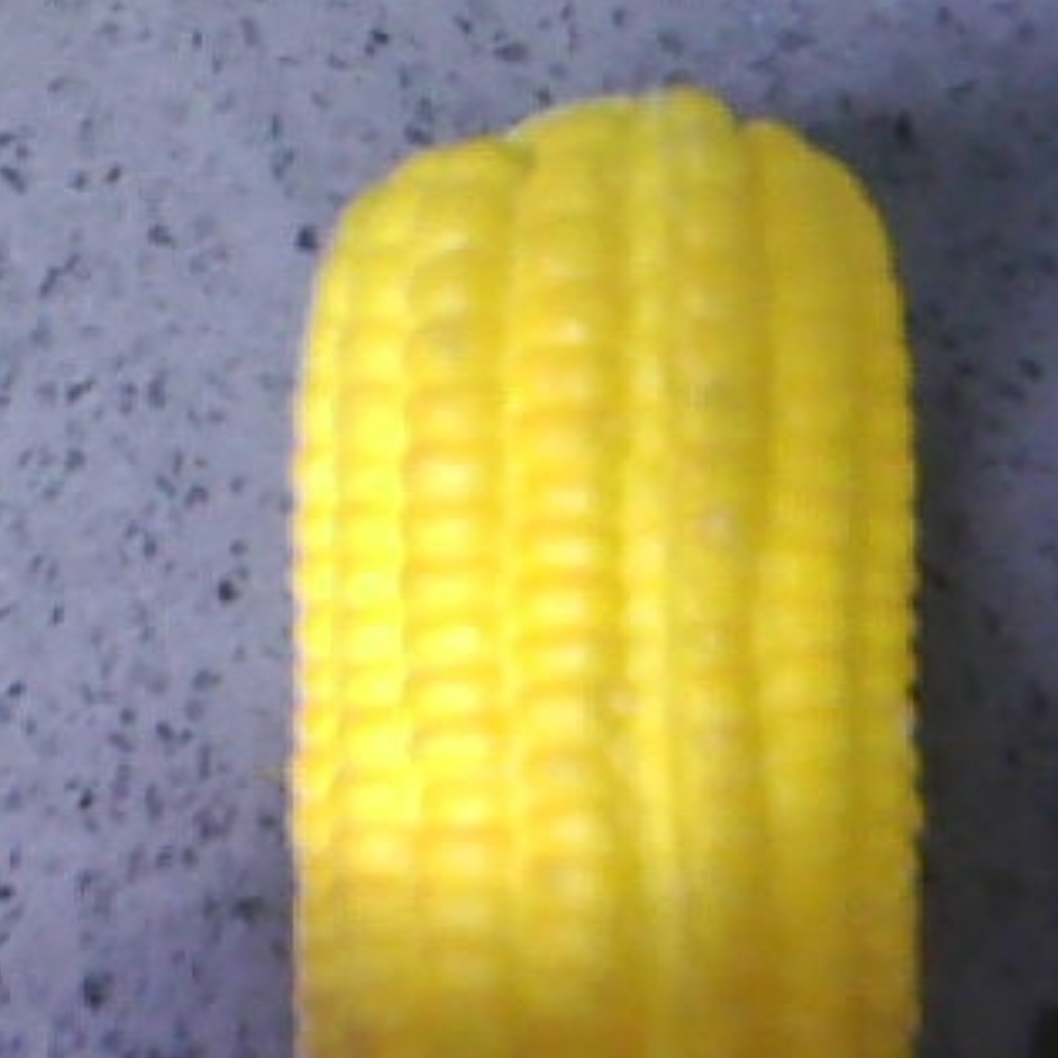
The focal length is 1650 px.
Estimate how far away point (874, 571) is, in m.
0.121
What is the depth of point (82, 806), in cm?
16.6
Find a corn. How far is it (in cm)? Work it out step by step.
Pixel: (604, 470)
Opposite edges: (298, 844), (914, 844)
Size in pixels = 914 - 298 = 616 px
Physical size ≈ 4.8 cm
Distance = focal length * physical size / size in pixels = 1650 * 4.8 / 616 = 12.9 cm
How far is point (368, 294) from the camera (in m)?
0.126
